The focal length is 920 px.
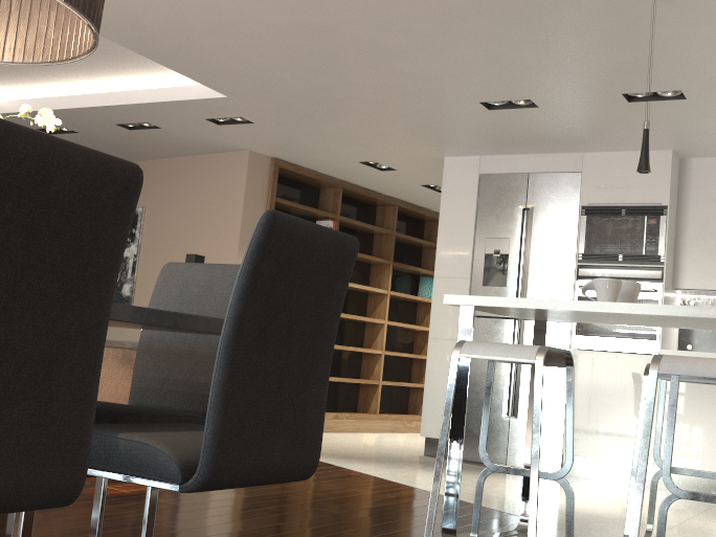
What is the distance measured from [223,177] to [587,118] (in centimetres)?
358

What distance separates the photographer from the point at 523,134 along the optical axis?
682 centimetres

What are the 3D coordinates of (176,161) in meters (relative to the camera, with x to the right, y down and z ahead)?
(-1.73, -1.03, 8.95)

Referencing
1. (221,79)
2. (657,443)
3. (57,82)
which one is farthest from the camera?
(57,82)

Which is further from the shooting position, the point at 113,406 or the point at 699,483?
the point at 699,483

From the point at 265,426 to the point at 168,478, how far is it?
219mm

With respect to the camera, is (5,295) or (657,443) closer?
(5,295)

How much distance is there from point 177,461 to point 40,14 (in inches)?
44.0

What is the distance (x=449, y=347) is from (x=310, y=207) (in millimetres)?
2189

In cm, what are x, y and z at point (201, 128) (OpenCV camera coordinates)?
(-128, -116, 769)

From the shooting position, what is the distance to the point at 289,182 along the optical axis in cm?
904

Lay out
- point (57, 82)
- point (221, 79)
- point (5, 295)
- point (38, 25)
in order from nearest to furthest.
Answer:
point (5, 295) → point (38, 25) → point (221, 79) → point (57, 82)

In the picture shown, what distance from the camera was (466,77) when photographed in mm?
5671

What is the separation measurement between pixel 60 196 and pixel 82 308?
191mm

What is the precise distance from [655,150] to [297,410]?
553 centimetres

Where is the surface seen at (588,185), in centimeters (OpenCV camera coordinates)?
(180, -65, 709)

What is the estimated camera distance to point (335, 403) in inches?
377

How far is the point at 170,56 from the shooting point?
588 cm

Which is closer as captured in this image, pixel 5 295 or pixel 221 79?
pixel 5 295

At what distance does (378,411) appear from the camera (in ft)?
31.8

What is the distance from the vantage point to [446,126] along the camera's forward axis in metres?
6.82

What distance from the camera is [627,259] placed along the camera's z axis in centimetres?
688

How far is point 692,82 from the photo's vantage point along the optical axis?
5.29m
